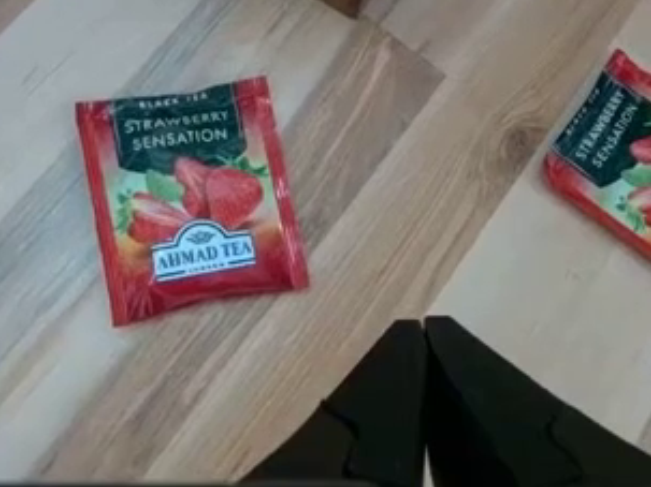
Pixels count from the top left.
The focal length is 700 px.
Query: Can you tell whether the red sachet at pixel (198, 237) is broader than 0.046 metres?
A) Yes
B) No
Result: A) Yes
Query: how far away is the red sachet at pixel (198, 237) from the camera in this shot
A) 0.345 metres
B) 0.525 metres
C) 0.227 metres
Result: C) 0.227 metres
